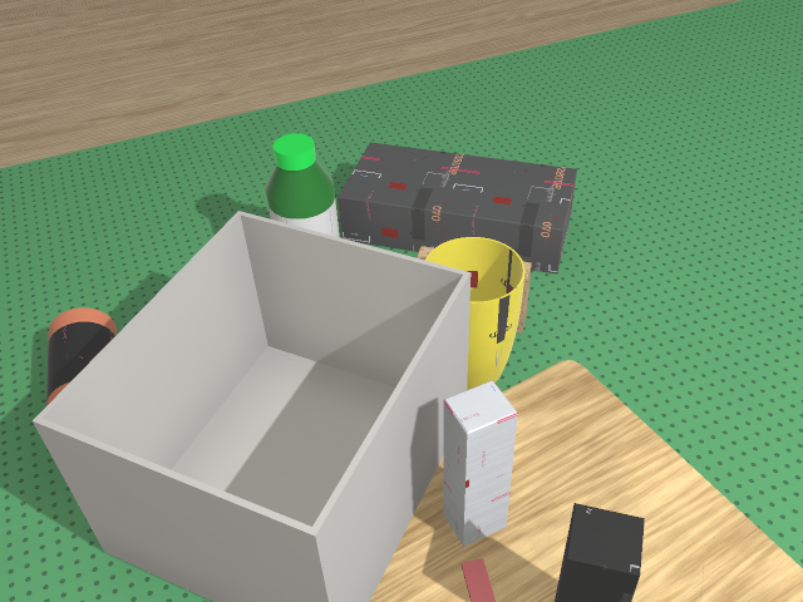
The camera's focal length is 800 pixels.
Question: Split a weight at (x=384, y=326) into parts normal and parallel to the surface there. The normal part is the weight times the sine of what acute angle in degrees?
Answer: 0

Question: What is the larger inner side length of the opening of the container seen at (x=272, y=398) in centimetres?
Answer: 18.0

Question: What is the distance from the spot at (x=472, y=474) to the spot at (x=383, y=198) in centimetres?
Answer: 29.7

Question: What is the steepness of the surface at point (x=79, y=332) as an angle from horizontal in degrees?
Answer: 10

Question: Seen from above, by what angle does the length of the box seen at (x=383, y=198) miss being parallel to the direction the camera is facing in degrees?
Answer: 72

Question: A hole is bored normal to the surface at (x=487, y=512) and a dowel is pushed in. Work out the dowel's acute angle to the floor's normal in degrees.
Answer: 90

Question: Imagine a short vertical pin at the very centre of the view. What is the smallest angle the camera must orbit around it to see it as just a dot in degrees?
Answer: 47

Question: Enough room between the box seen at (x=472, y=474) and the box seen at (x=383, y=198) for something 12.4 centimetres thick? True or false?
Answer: True.

